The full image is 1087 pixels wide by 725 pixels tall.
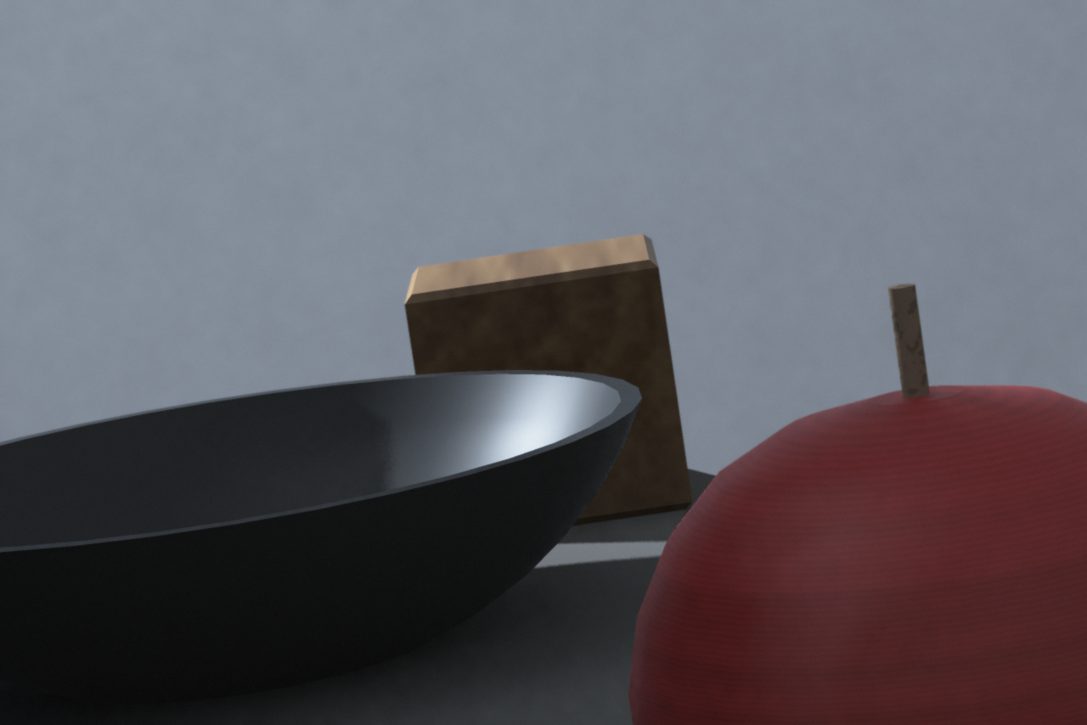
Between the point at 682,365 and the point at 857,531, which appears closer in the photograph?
the point at 857,531

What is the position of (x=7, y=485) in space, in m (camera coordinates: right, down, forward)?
(-0.082, 0.019, 0.615)

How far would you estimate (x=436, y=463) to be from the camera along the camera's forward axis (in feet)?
2.022

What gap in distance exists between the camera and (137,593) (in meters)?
0.521

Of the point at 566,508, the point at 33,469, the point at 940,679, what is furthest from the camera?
the point at 33,469

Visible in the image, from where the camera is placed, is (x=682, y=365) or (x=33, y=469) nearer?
(x=33, y=469)

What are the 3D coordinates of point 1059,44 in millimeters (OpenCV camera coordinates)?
(453, -279, 3547)

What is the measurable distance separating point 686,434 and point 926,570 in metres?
3.260

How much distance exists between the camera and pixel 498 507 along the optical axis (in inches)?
21.01

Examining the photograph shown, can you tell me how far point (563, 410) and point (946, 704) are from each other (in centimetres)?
25.9

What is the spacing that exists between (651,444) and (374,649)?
103mm

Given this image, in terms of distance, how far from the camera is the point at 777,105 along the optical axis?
3561mm

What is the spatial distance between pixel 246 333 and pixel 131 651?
3.078 meters

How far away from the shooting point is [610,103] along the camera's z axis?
11.694 feet

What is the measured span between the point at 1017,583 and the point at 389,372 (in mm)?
3263

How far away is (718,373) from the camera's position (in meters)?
3.596

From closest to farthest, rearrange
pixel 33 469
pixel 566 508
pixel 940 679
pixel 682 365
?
1. pixel 940 679
2. pixel 566 508
3. pixel 33 469
4. pixel 682 365

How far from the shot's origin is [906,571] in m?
0.347

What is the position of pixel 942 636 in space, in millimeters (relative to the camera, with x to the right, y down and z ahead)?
(34, 23, 344)

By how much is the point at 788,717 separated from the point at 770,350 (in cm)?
324.9

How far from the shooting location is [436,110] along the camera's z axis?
140.52 inches

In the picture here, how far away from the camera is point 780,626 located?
0.350m

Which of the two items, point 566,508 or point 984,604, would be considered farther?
point 566,508
